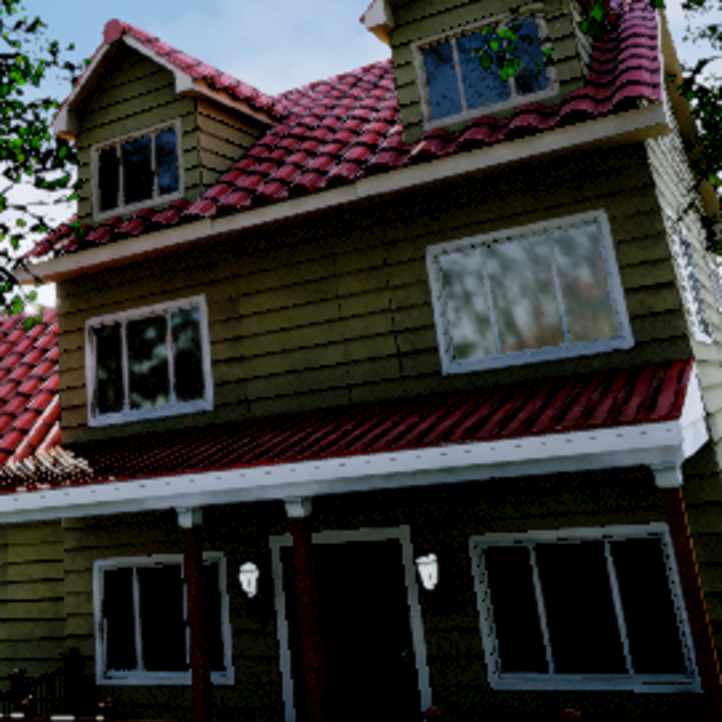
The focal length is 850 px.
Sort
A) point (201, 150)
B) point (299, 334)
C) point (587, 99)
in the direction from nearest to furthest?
point (587, 99) < point (299, 334) < point (201, 150)

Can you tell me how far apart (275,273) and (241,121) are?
2.89 metres

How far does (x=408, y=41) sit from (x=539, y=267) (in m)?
3.09

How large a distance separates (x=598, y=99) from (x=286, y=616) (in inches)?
257

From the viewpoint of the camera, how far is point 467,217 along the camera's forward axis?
9222 millimetres

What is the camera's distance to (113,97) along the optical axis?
1152cm

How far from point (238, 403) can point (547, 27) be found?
5651mm

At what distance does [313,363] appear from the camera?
10.1m

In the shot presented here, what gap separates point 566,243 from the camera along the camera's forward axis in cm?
881

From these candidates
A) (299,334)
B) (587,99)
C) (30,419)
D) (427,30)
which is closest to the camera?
(587,99)

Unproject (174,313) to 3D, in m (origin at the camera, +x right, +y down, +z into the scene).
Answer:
(-2.39, -0.67, 11.06)

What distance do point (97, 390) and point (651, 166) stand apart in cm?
751

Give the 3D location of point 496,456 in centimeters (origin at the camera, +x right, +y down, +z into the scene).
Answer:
(107, 69, 702)

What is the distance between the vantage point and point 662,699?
848 centimetres

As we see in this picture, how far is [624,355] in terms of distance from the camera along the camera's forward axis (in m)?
8.53

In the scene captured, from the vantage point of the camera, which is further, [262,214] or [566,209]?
[262,214]

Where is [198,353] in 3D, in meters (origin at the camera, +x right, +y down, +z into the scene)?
(-2.03, -0.17, 10.87)

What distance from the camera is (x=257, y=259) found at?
411 inches

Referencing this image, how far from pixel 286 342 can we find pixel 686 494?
4.55m

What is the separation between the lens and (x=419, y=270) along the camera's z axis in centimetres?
948

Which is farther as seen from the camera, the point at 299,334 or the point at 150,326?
the point at 150,326

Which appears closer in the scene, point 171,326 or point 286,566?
point 286,566

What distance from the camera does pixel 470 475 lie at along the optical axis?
283 inches
